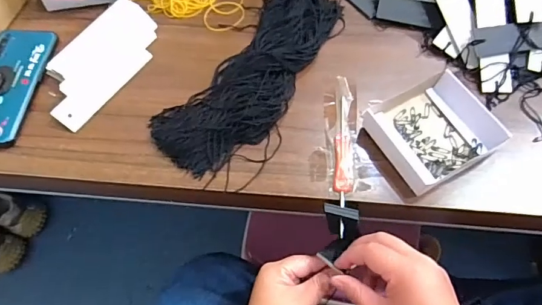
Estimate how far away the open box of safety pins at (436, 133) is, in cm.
42.1
